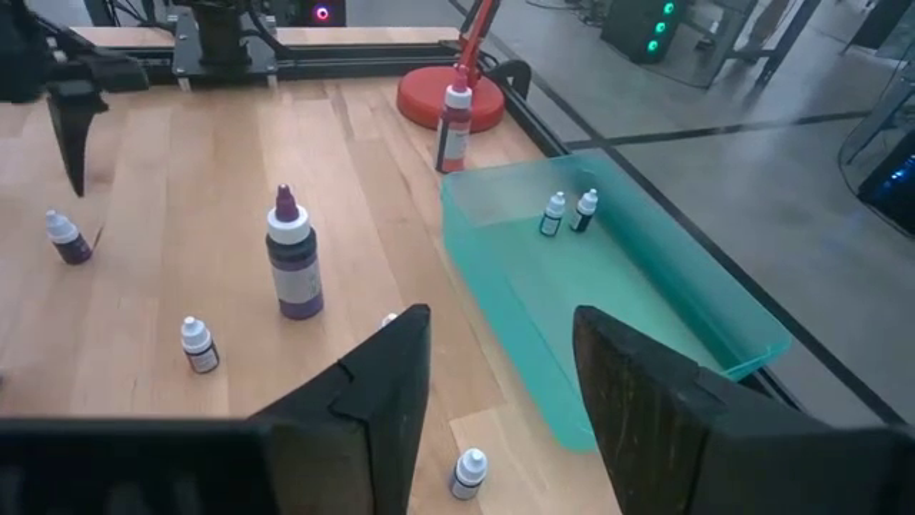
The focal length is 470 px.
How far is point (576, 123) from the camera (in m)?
2.426
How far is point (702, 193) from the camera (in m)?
2.110
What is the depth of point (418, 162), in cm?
55.0
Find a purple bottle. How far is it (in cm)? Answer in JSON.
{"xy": [290, 233], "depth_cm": 31.3}
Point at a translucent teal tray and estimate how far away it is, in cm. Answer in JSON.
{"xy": [634, 269], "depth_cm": 46.2}
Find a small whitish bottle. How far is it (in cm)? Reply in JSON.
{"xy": [198, 344], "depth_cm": 31.1}
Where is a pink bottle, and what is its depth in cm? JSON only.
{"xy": [452, 136], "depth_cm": 50.6}
